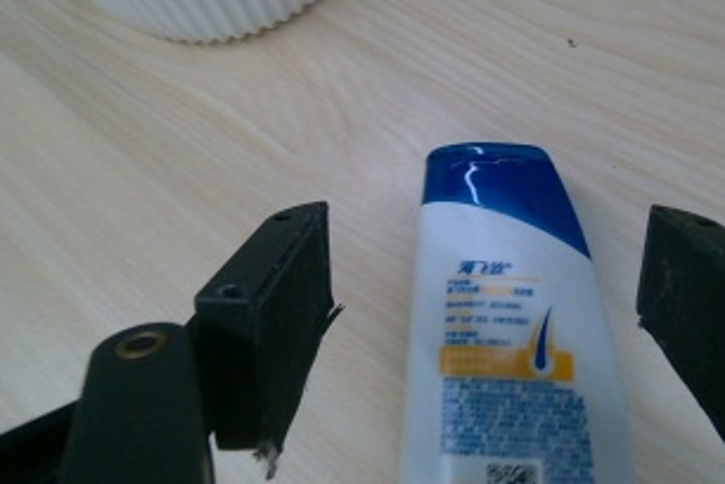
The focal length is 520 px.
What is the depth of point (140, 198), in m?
0.201
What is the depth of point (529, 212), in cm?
15.0
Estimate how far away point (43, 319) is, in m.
0.182
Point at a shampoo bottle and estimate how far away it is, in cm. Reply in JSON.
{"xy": [510, 352], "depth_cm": 13.2}
